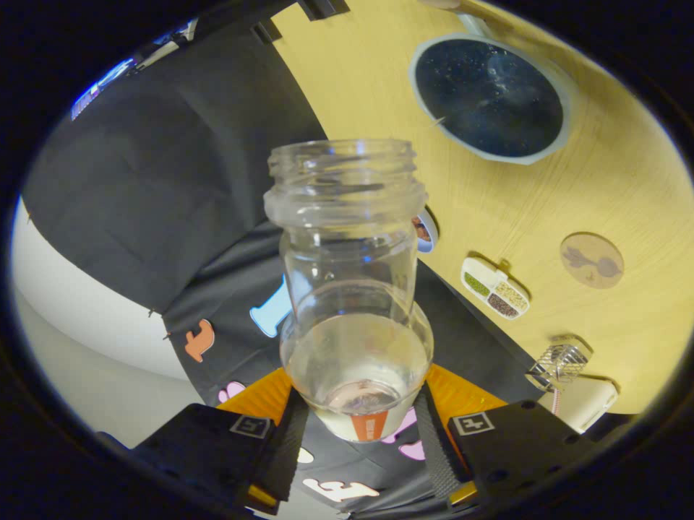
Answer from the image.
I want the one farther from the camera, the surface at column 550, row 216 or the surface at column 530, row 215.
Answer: The surface at column 530, row 215.
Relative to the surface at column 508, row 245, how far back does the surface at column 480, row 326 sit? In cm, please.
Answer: 34.6cm.
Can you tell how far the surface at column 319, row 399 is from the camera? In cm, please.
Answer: 8.2cm.
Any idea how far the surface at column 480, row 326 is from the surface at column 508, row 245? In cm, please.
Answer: 46.8cm.
